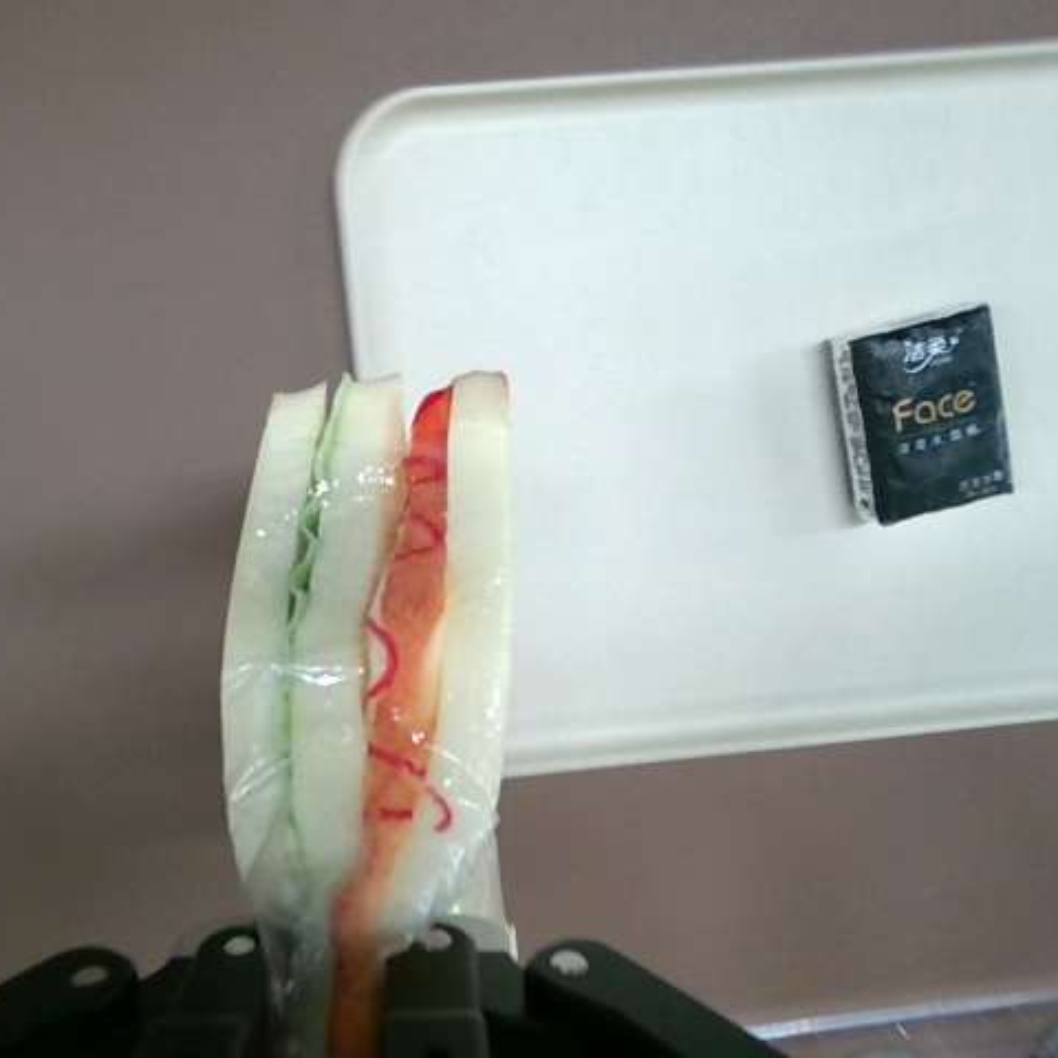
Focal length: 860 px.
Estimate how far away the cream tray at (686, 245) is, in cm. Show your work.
Physical span ≈ 27.5 cm
Edges: (749, 66), (800, 745)
Span in the image = √((800 − 749)² + (745 − 66)²) = 681 px
Distance = focal length × physical span ÷ span in the image = 860 × 27.5 ÷ 681 = 34.7 cm
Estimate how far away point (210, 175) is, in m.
0.32
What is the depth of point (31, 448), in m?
0.33
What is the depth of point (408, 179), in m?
0.32
